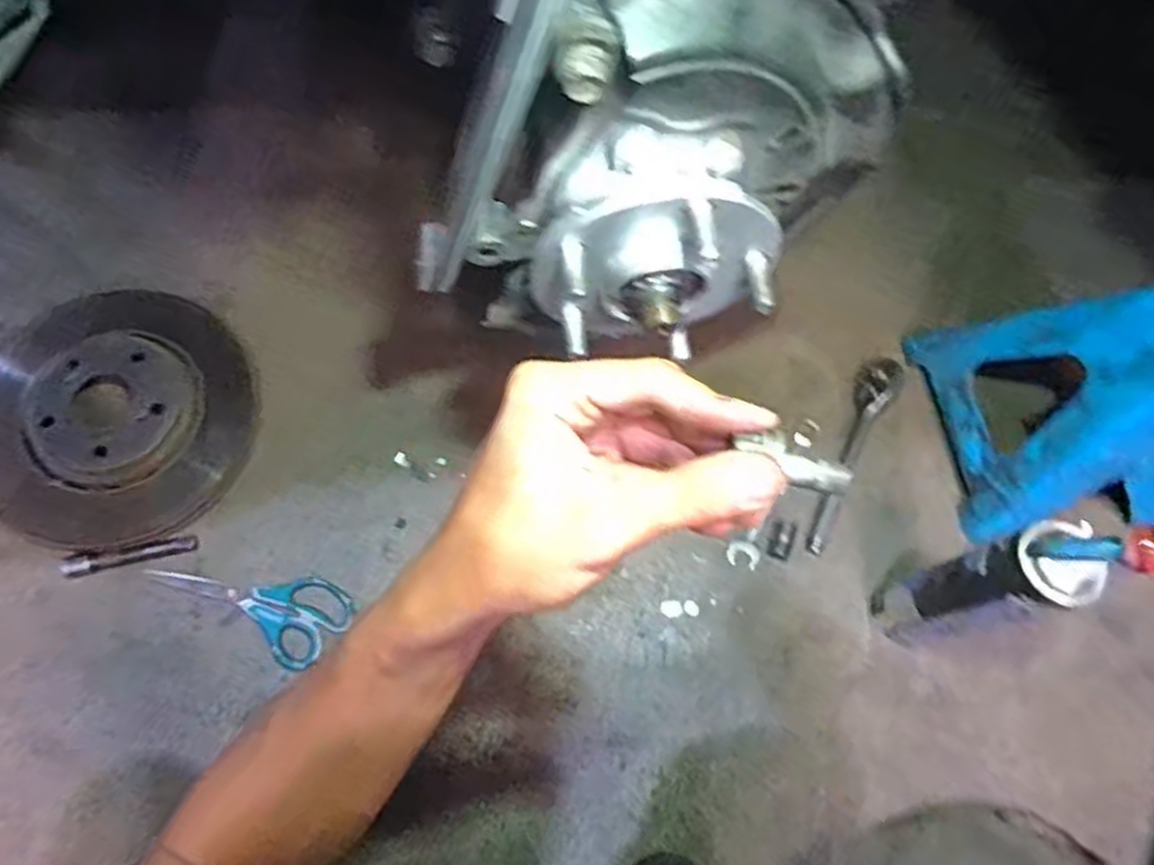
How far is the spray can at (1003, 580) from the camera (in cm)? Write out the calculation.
Opposite edges: (870, 616), (1109, 563)
Physical span ≈ 21.4 cm
Apparent span = √((1109 − 870)² + (616 − 563)²) = 245 px
Focal length ≈ 770 px
Depth = focal length × physical span ÷ apparent span = 770 × 21.4 ÷ 245 = 67.3 cm
